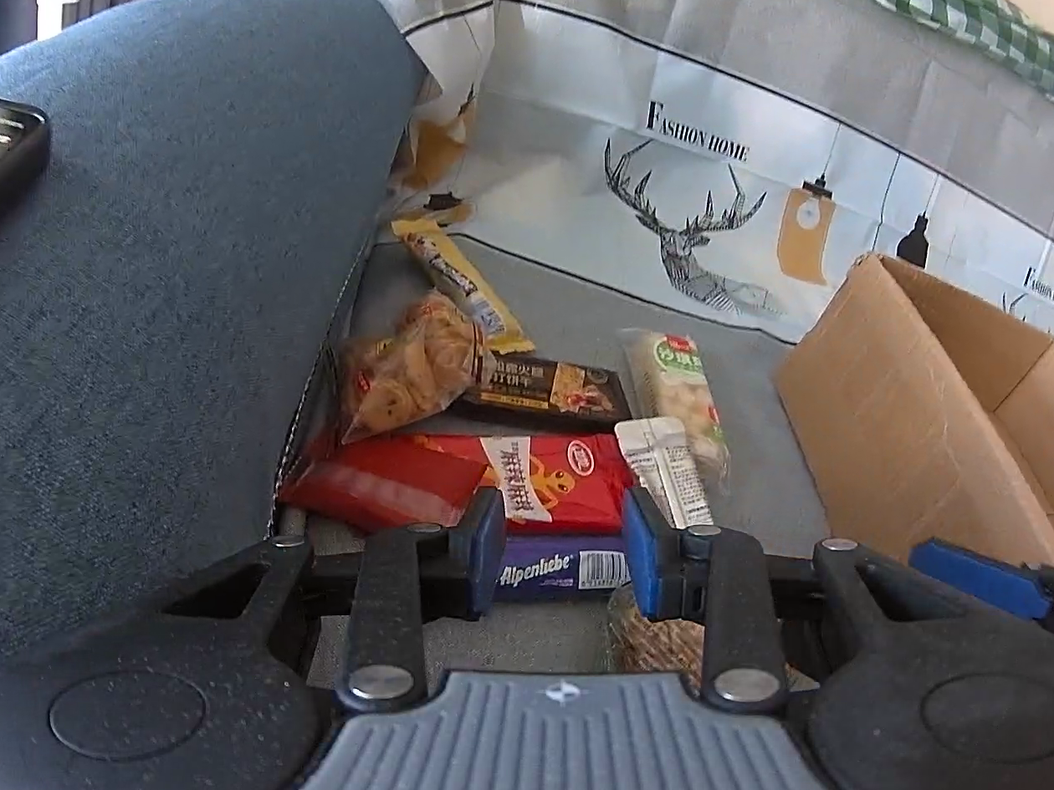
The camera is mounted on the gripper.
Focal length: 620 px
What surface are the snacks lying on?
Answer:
a grey fabric-like surface
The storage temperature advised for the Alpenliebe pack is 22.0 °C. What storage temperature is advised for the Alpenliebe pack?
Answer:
22.0 °C
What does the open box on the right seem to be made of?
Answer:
brown cardboard
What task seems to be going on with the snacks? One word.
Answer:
packing
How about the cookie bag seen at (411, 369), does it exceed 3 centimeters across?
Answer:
yep
